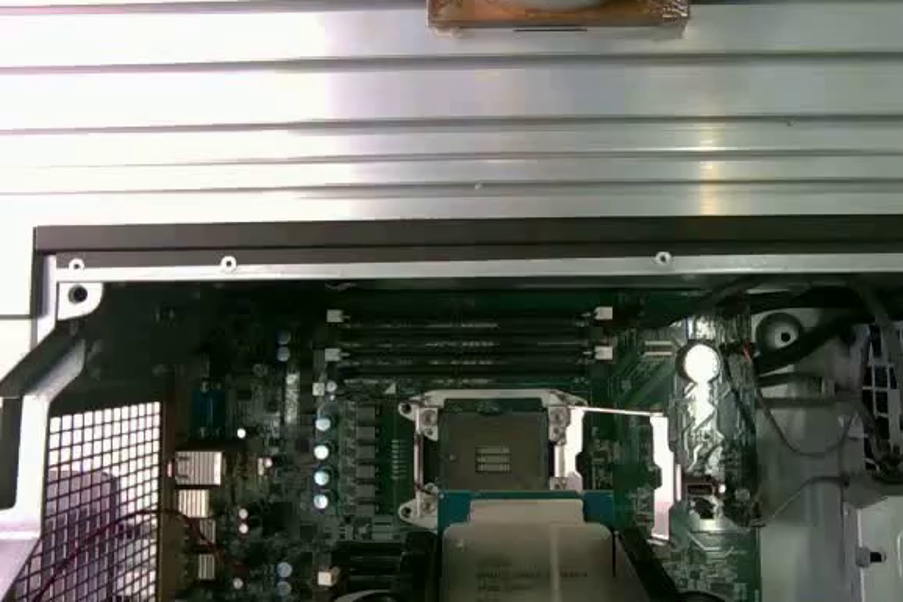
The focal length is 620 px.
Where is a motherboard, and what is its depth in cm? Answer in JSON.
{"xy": [314, 449], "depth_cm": 33.7}
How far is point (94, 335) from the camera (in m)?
0.218
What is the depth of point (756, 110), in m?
0.372
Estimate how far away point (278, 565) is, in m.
0.326
